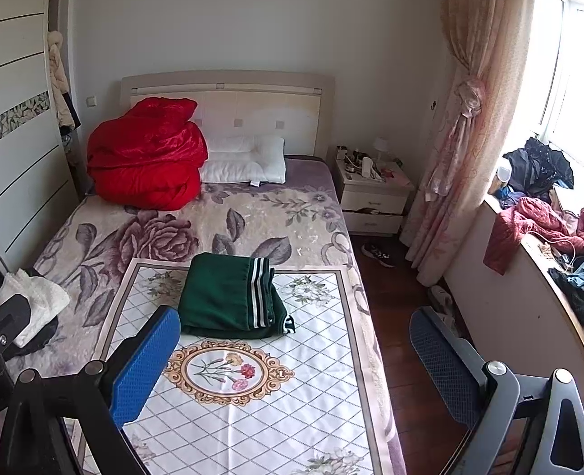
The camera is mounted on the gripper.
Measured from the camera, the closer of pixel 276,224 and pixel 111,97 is pixel 276,224.
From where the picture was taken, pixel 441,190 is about 1.26 meters away.
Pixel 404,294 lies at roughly 1.48 meters from the camera.
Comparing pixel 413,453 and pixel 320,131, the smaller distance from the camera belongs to pixel 413,453.
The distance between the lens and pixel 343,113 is 1.66 meters.
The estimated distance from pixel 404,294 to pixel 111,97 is 2.32 meters.
